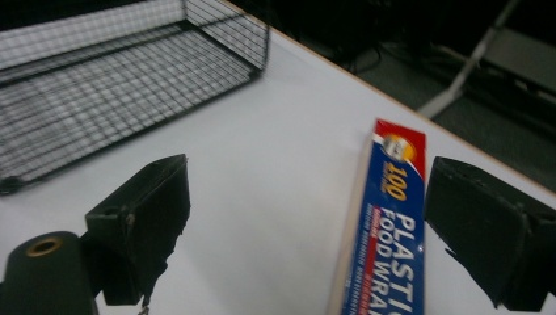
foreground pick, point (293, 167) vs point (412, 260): point (412, 260)
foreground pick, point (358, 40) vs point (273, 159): point (273, 159)
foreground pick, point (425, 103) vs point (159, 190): point (159, 190)
